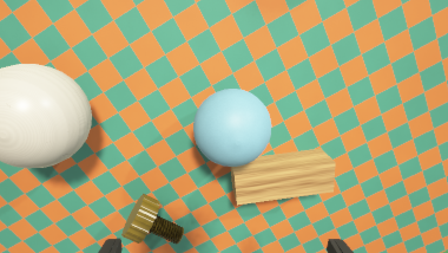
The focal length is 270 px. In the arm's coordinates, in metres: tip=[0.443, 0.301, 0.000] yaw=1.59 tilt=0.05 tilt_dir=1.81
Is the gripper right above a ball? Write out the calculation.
Ball: pixel (232, 128)
Where the gripper would land: (212, 160)
Error right in the picture ≈ 0.011 m
Error up in the picture ≈ 0.031 m
Picture right, in the arm's axes = (cos(yaw), sin(yaw)) = (cos(1.59), sin(1.59)) = (-0.019, 1.000)
Picture up, in the arm's axes = (-sin(yaw), cos(yaw)) = (-1.000, -0.019)
Move = error right · picture right + error up · picture up = 0.011 · (-0.019, 1.000) + 0.031 · (-1.000, -0.019) = (-0.031, 0.010) m
New position = tip + move = (0.443, 0.301) + (-0.031, 0.010) = (0.412, 0.311) m
Length of the move = √((-0.031)² + 0.010²) = 0.033 m
Lined up (within 0.02 m)? 0.033 ≥ 0.02, so no
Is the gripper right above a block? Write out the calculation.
Block: pixel (283, 176)
Where the gripper would land: (212, 160)
Error right in the picture ≈ 0.059 m
Error up in the picture ≈ -0.021 m
Picture right, in the arm's axes = (cos(yaw), sin(yaw)) = (cos(1.59), sin(1.59)) = (-0.019, 1.000)
Picture up, in the arm's axes = (-sin(yaw), cos(yaw)) = (-1.000, -0.019)
Move = error right · picture right + error up · picture up = 0.059 · (-0.019, 1.000) + (-0.021) · (-1.000, -0.019) = (0.020, 0.059) m
New position = tip + move = (0.443, 0.301) + (0.020, 0.059) = (0.463, 0.360) m
Length of the move = √(0.020² + 0.059²) = 0.062 m
Lined up (within 0.02 m)? 0.062 ≥ 0.02, so no
